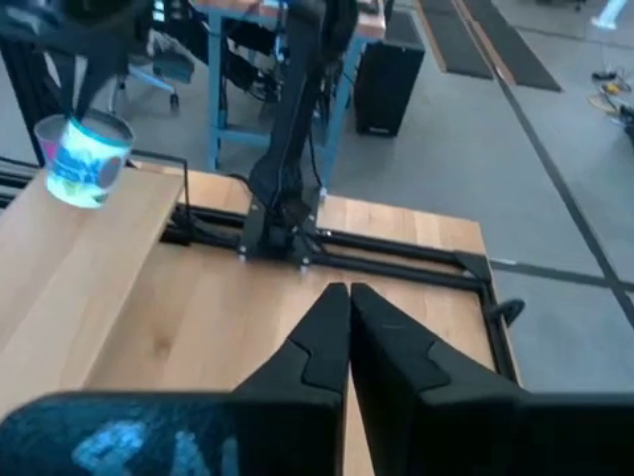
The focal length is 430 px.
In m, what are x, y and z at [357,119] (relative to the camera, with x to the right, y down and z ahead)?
(0.250, -0.743, 2.701)

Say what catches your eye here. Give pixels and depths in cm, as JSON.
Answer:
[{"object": "can", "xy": [83, 158], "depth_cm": 41.5}]

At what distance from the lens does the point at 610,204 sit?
2.649 metres

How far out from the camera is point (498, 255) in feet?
7.018

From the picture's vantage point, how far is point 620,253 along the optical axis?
233.2 centimetres

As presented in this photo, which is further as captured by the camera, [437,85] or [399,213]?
[437,85]

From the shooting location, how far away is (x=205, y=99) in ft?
8.743

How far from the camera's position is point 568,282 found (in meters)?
2.101

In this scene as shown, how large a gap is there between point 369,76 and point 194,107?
1060 mm

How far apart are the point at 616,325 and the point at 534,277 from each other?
0.385 m

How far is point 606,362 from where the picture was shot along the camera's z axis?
179.6cm

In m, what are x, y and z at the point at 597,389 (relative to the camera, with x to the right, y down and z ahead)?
(1.089, 0.587, 1.700)

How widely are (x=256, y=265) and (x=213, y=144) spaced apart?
155.6 centimetres

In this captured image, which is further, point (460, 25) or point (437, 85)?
point (460, 25)

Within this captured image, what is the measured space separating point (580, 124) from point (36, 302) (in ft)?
12.490

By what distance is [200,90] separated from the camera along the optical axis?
2746mm

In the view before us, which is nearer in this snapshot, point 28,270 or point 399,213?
point 28,270

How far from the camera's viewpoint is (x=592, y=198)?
2649 mm
